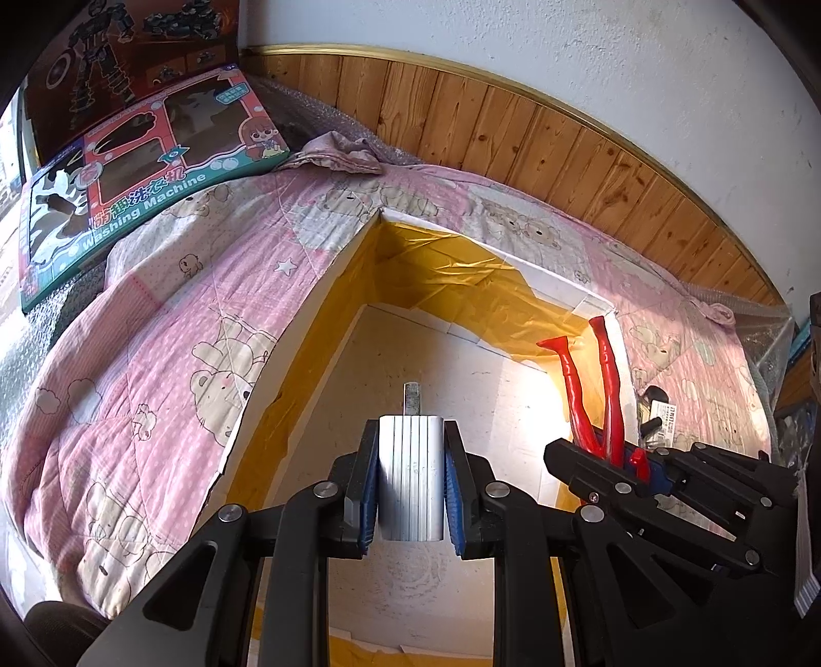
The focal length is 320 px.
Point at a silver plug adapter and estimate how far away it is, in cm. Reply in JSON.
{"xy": [410, 477], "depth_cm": 9.6}
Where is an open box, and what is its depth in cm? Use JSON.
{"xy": [327, 288], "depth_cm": 20.3}
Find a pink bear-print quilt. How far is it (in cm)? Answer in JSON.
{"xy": [169, 317], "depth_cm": 27.2}
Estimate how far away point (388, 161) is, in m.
0.545
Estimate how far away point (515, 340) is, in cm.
30.7
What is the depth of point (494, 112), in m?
0.439
